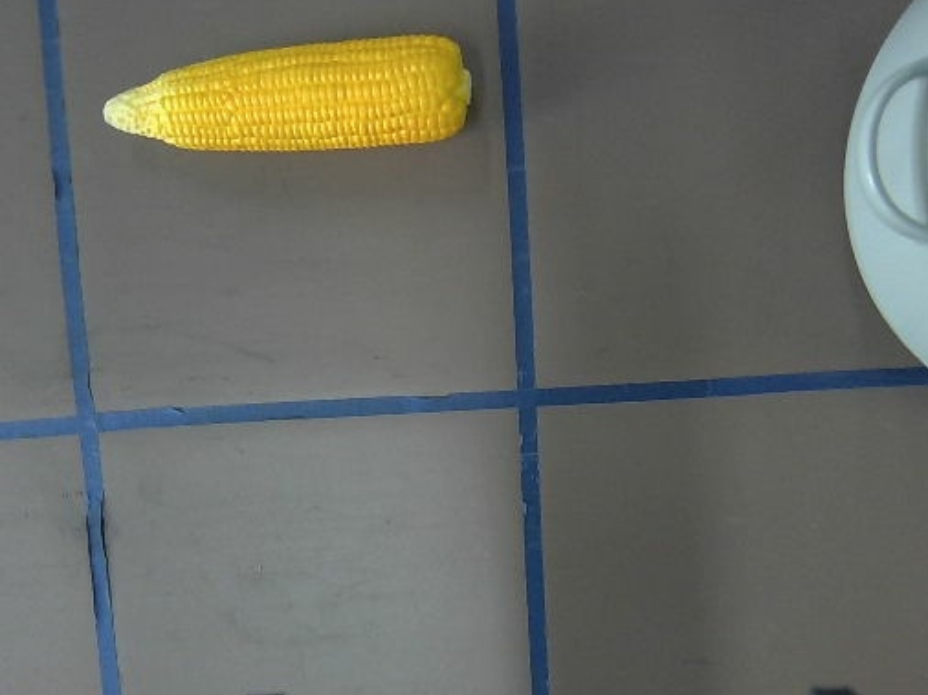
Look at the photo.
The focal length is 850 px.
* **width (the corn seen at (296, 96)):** 1.9 inches
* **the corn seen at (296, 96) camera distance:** 15.9 inches
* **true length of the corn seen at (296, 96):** 7.4 inches
